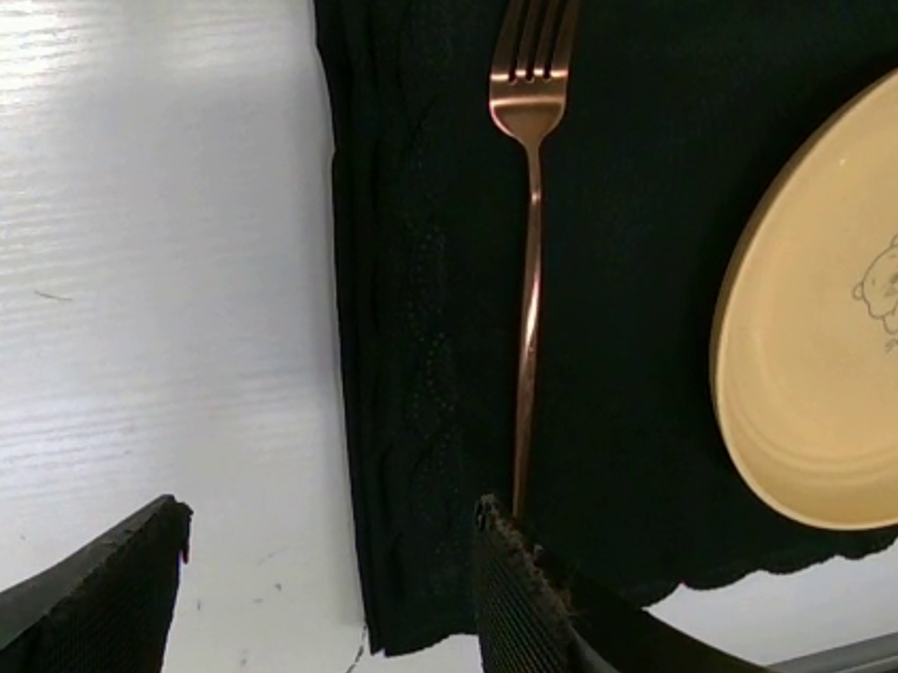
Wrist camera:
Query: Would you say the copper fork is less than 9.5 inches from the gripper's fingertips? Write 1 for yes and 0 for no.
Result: 1
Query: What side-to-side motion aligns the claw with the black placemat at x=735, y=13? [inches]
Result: right: 5.1
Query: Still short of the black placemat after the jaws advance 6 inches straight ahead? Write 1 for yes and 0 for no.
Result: 1
